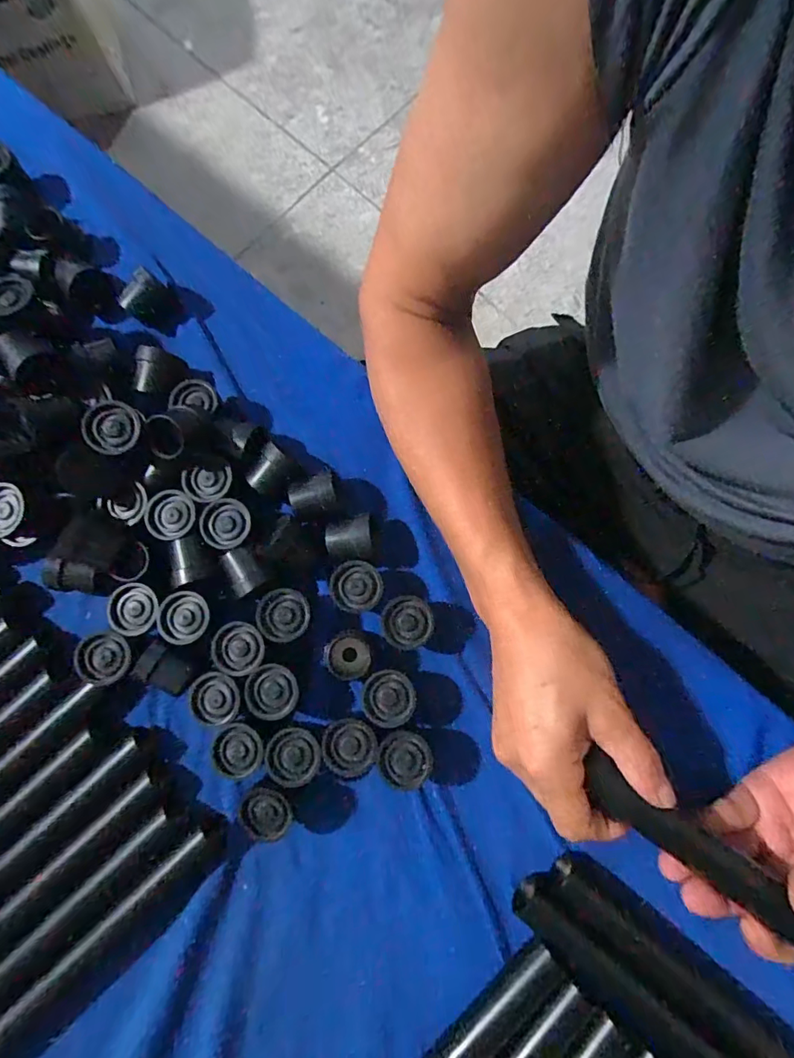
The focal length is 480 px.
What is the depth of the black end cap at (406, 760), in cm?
32.2
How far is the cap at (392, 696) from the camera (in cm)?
32.9
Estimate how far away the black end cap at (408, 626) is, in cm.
33.6
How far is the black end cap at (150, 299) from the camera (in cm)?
37.3
